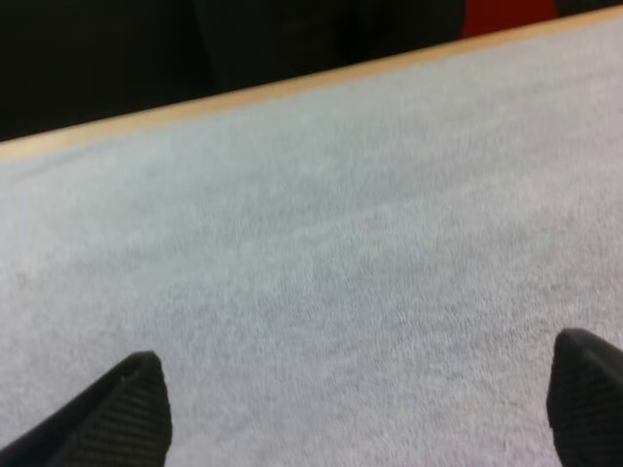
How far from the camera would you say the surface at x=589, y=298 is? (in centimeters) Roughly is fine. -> 26
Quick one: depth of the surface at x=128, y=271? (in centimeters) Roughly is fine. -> 32
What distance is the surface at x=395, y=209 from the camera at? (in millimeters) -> 325
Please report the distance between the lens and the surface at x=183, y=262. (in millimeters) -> 323
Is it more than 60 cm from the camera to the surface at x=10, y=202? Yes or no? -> No.
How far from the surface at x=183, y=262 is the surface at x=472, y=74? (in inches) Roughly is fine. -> 10
